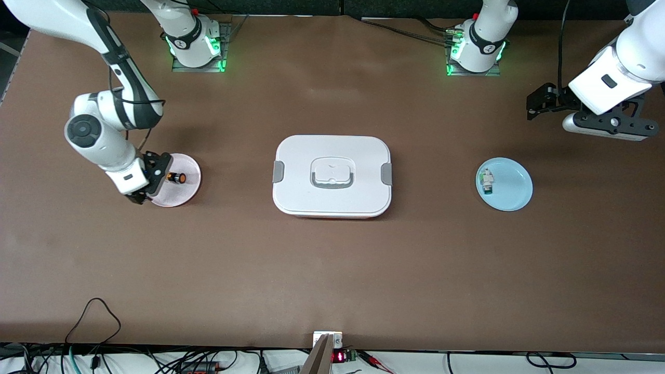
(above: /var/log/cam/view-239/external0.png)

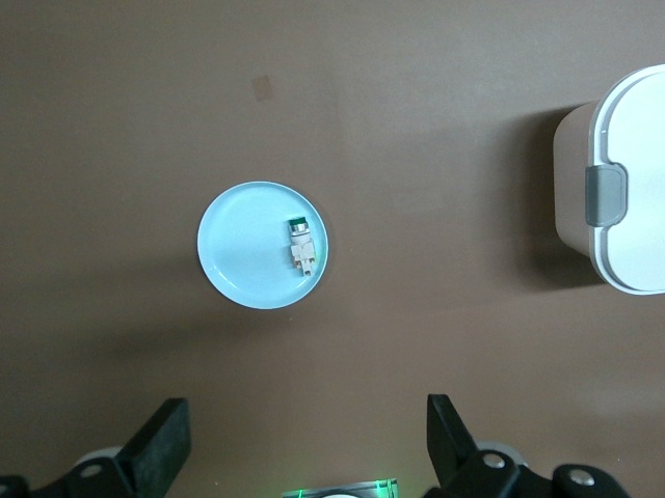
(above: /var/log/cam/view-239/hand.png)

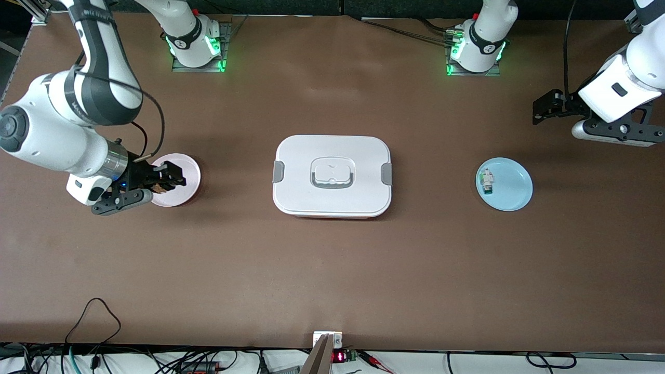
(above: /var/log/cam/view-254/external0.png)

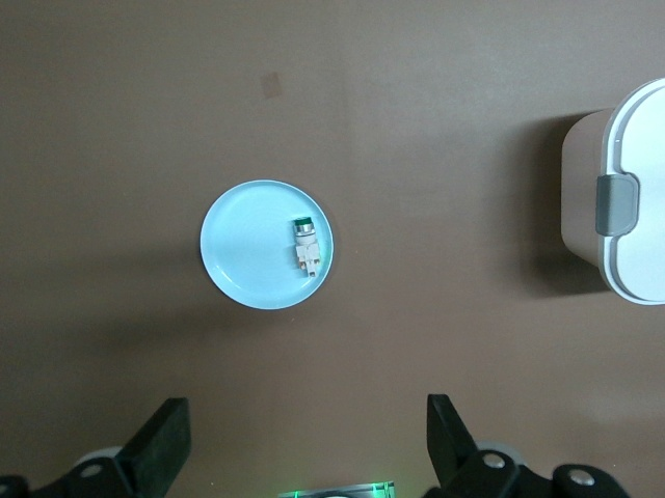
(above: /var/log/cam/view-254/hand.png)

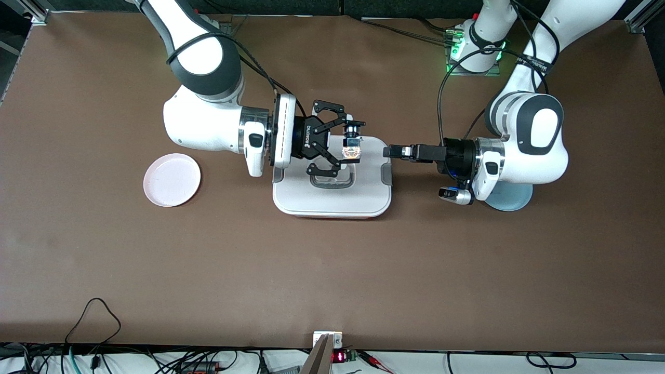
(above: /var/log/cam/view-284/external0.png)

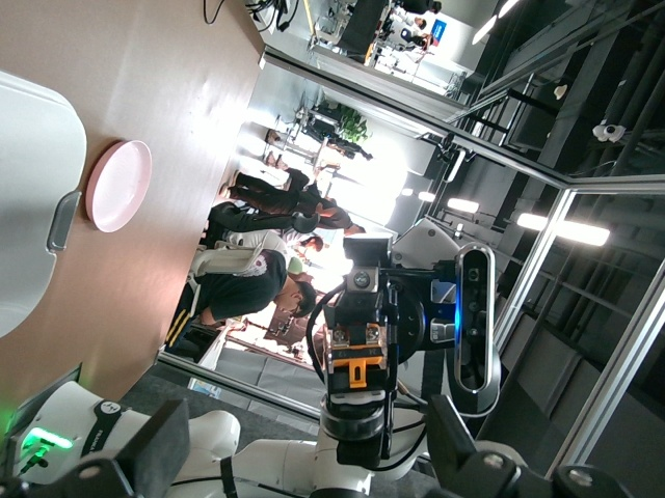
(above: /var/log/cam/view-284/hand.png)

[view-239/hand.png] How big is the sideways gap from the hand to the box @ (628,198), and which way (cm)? Right: 31.3 centimeters
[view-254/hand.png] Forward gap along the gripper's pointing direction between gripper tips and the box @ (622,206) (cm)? Roughly 25.6 centimeters
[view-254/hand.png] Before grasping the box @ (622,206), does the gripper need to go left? No
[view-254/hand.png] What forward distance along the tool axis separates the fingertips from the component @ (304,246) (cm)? Roughly 38.1 centimeters
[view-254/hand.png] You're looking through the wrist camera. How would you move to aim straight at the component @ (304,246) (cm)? Left: 3.3 centimeters, then up: 3.8 centimeters
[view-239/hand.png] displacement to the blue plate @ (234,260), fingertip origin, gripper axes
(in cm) Left: 13.8 centimeters, then up: 1.4 centimeters, then forward: 42.3 centimeters
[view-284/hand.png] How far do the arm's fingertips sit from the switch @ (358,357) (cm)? Roughly 16.4 centimeters
